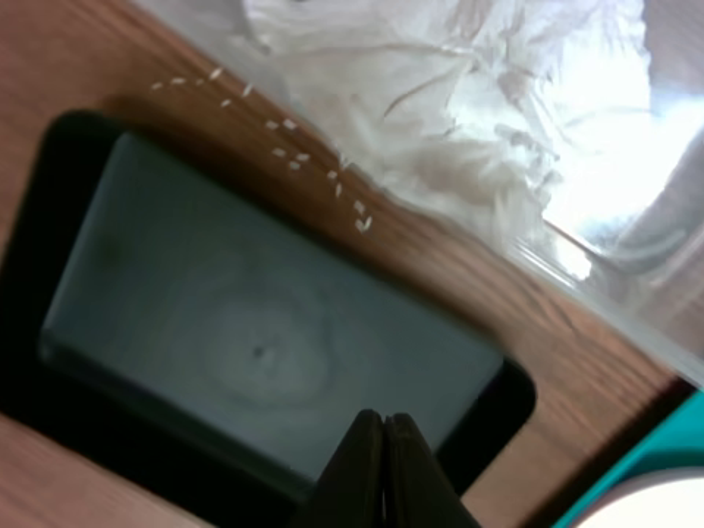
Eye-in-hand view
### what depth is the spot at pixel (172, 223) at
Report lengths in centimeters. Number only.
27.4

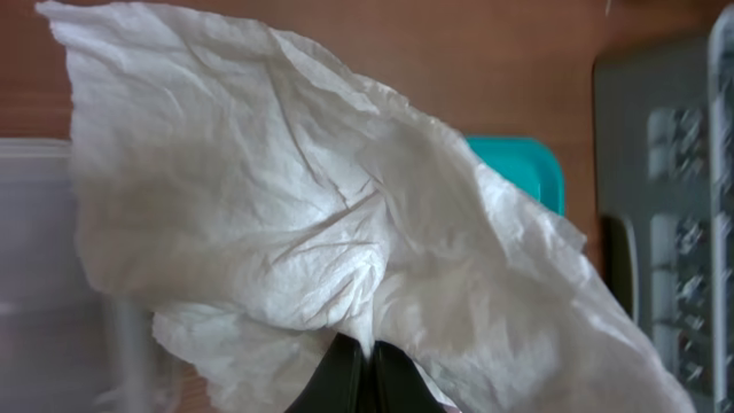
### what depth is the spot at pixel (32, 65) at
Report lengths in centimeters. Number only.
23.9

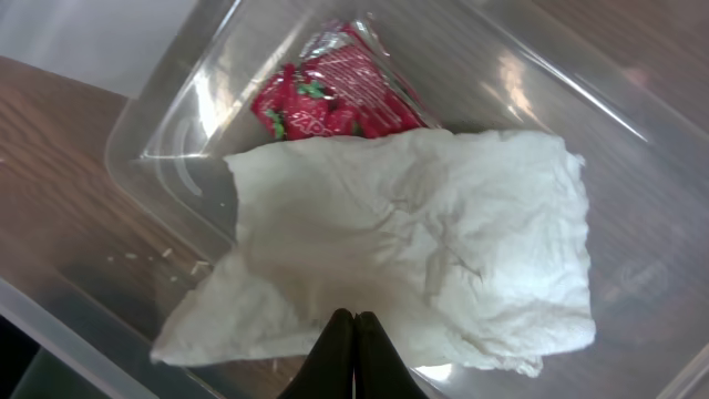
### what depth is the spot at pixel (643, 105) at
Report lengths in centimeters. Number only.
17.0

